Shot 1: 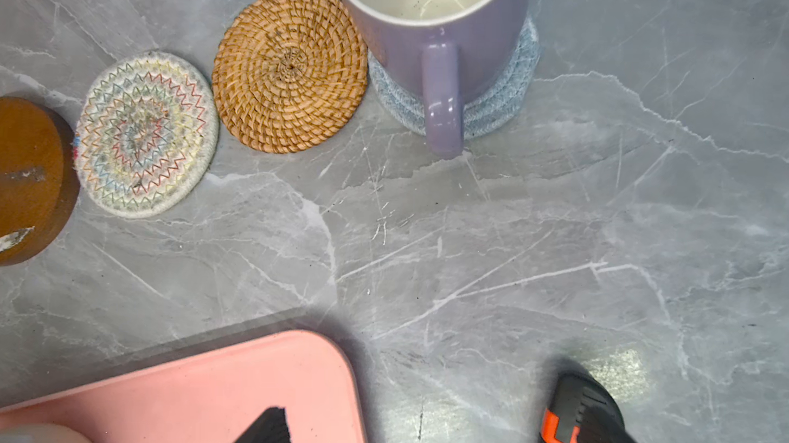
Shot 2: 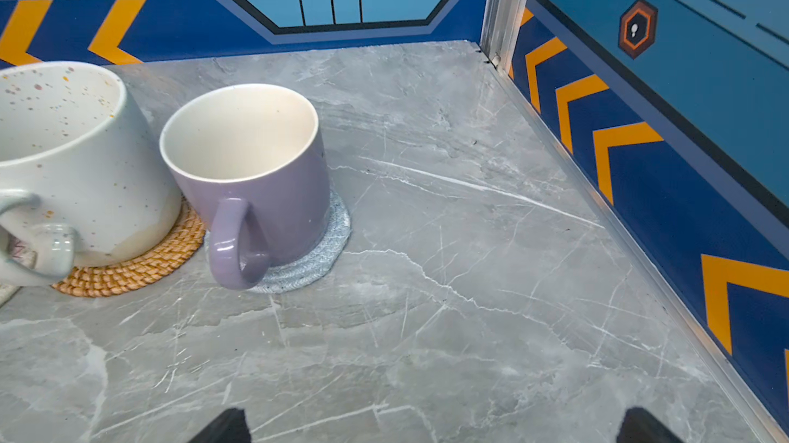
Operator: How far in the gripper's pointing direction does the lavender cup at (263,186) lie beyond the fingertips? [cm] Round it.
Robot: 12
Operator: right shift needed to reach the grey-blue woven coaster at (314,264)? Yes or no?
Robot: No
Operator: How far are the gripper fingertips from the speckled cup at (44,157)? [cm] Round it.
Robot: 22
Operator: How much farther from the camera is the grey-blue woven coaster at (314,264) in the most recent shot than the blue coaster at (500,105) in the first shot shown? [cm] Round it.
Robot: 5
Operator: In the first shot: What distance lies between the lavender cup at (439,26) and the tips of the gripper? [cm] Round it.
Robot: 12
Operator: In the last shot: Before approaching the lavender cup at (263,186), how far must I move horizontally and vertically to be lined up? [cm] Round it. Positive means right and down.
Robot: (-9, -1)
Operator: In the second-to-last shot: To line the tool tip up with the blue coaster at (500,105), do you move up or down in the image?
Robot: up
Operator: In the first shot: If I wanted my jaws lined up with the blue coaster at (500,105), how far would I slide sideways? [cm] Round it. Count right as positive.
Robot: 4
